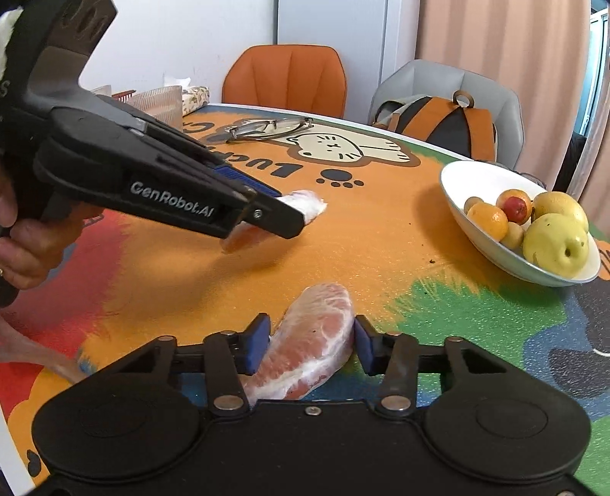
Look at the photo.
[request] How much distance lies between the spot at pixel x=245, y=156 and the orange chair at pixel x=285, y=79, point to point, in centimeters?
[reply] around 81.1 centimeters
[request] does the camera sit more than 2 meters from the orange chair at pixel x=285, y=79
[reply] nope
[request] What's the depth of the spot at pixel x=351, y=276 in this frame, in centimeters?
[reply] around 20.2 centimeters
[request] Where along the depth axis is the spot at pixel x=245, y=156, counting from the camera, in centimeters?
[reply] around 36.1 centimeters
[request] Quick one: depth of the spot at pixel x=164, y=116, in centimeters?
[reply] around 33.5 centimeters
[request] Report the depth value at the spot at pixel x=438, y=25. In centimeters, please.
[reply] around 95.7 centimeters
